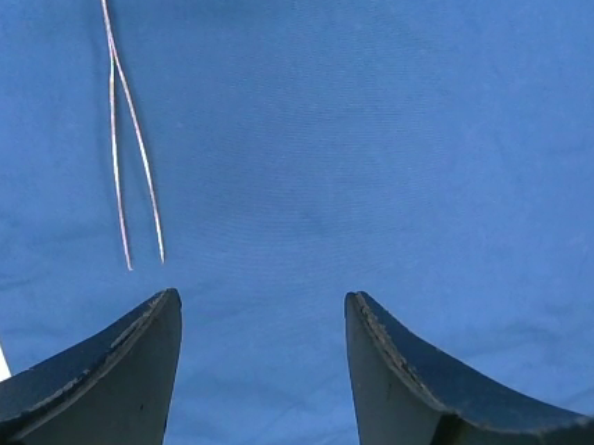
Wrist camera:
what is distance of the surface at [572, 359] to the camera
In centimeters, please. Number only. 42.7
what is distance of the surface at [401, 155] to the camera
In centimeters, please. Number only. 29.6
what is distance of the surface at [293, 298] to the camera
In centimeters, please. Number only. 32.2
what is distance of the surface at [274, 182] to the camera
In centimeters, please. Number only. 28.2
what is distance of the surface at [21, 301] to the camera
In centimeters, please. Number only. 27.4
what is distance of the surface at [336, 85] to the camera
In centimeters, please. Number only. 26.7
